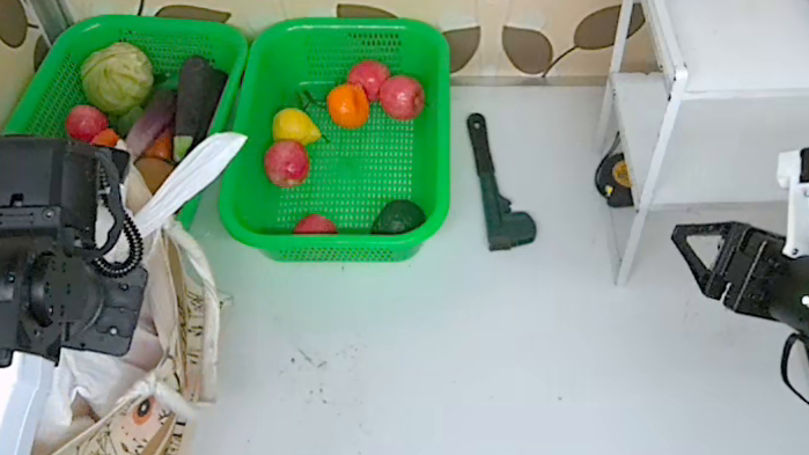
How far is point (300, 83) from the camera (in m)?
1.200
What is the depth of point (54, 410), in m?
0.631
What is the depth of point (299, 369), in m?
0.949
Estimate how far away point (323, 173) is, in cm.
111.7
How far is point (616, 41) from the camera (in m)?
0.977
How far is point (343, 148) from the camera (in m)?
1.144
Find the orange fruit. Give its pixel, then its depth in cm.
(350, 108), 113.6 cm
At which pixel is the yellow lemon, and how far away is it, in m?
(291, 125), 1.110 m
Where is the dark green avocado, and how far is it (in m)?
(395, 219), 0.991 m
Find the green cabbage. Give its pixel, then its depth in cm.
(117, 76), 111.9 cm
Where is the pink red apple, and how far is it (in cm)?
(403, 97), 113.0 cm
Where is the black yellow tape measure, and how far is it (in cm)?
(611, 178), 108.0 cm
